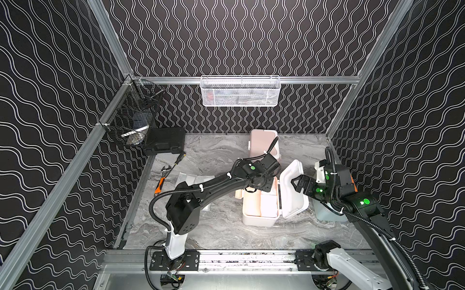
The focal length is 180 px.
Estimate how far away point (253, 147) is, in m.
0.978
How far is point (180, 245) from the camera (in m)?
0.600
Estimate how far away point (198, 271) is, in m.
0.741
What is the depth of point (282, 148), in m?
1.163
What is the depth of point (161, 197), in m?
0.446
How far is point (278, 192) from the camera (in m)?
0.822
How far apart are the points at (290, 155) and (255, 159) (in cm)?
53.1
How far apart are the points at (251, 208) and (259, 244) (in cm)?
19.0
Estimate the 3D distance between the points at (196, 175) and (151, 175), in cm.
26.1
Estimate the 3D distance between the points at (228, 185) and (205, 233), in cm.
42.7
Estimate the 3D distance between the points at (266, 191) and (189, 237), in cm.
41.4
